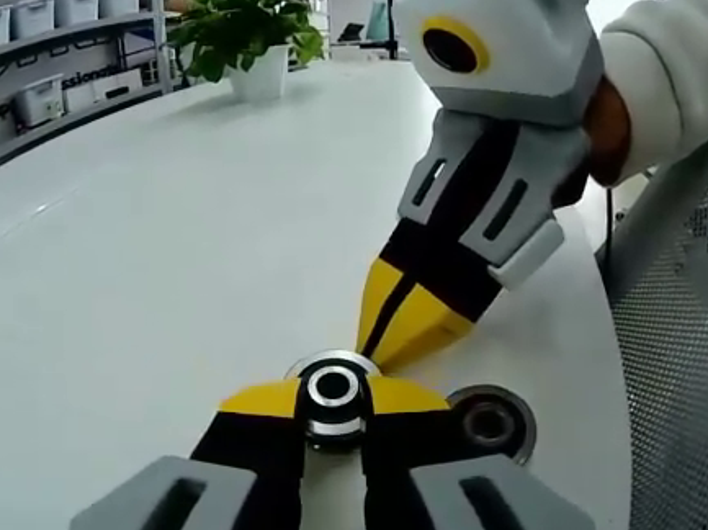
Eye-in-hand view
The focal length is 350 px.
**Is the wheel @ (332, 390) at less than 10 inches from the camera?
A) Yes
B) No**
A) Yes

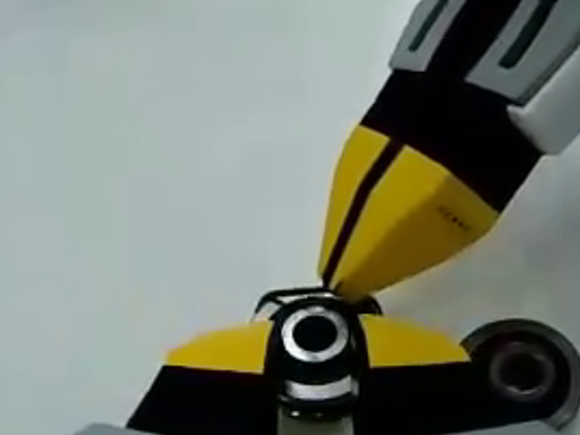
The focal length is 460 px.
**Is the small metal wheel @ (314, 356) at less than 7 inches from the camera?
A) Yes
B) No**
A) Yes

